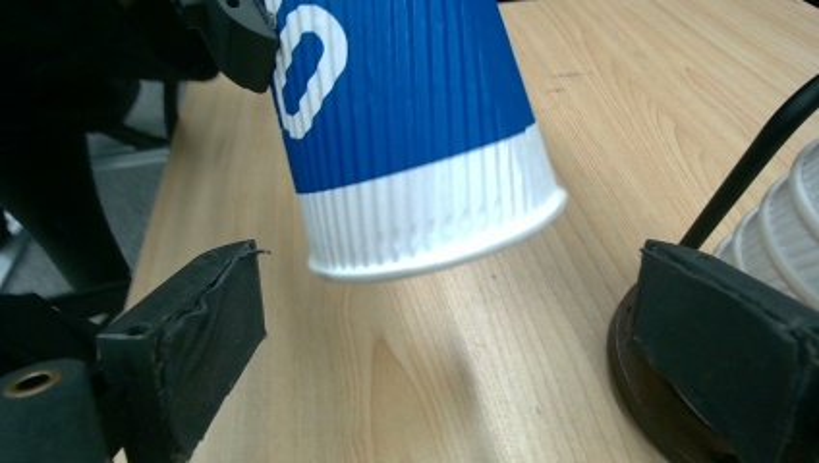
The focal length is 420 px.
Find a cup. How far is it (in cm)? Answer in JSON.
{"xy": [425, 180], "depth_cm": 9.3}
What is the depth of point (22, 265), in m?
1.004
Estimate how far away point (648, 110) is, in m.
0.312
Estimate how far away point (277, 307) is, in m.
0.215
